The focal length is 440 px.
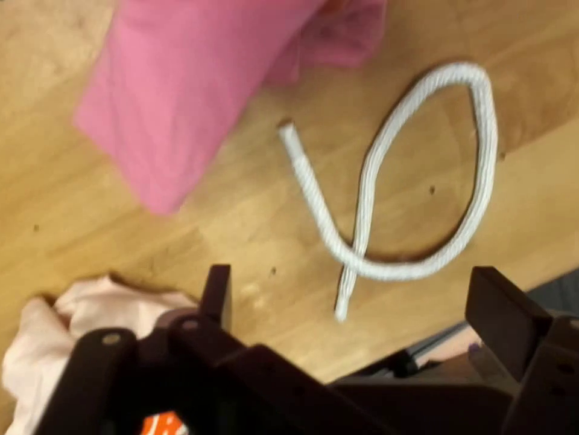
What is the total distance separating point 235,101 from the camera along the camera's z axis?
25.0 centimetres

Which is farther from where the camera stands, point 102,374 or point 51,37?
point 51,37

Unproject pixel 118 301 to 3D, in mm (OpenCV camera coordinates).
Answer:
(-154, 76, 391)

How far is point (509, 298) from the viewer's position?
137 millimetres

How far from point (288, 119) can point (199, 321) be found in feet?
0.89

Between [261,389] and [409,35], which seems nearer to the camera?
[261,389]

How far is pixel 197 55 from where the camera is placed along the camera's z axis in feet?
0.79

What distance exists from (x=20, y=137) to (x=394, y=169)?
0.31 meters

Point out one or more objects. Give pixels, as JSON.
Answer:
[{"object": "white rope", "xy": [398, 272]}]

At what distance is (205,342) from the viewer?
0.11m

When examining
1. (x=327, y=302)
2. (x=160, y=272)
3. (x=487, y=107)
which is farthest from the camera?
(x=327, y=302)

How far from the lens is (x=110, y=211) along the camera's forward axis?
0.38 meters

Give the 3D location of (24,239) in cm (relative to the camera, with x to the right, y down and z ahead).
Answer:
(-23.2, 1.9, 37.7)

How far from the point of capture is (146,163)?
0.909 ft

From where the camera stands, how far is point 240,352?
3.79 inches

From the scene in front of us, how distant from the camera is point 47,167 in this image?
35.5 cm

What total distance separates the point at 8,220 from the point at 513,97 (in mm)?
437

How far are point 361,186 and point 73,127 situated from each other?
0.24m
